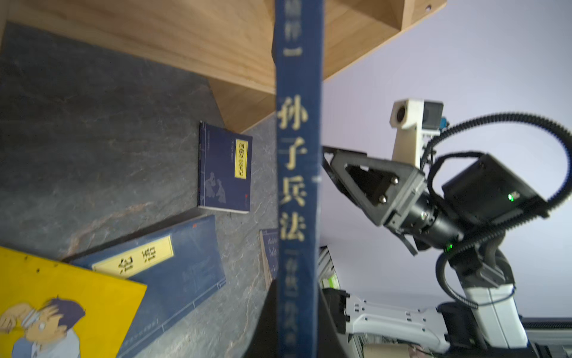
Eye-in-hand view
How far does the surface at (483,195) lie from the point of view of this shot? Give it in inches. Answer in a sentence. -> Along the camera's viewing axis, the surface at (483,195) is 8.4 inches out.
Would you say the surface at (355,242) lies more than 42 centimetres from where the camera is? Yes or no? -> Yes.
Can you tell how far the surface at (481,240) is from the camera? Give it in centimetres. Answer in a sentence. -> The surface at (481,240) is at a depth of 23.6 centimetres.
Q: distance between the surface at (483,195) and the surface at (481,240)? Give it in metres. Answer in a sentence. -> The direct distance between the surface at (483,195) and the surface at (481,240) works out to 0.060 metres.
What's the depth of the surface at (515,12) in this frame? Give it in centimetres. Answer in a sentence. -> In camera coordinates, the surface at (515,12) has a depth of 51.7 centimetres.
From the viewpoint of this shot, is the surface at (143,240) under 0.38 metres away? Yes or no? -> Yes.
